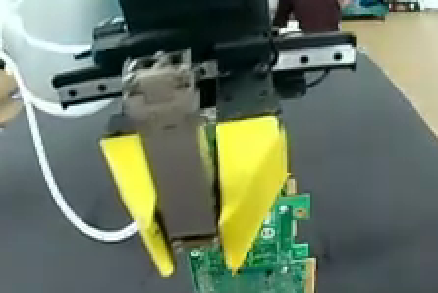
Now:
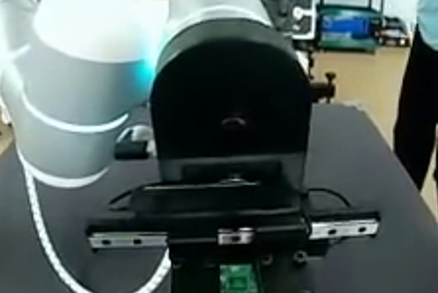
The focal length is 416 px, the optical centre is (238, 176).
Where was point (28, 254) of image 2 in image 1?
[32, 201]
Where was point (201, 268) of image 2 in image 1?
moved
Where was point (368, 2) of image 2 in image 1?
out of view
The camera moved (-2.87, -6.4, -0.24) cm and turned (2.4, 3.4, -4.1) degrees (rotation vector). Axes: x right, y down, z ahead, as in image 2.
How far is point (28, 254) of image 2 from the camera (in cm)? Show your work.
Same point in image 1: (32, 201)
Lens distortion: too large to triangulate
Depth ≈ 45.7 cm
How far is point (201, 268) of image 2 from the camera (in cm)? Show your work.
Same point in image 1: it moved, so can't triangulate
Depth ≈ 18.5 cm
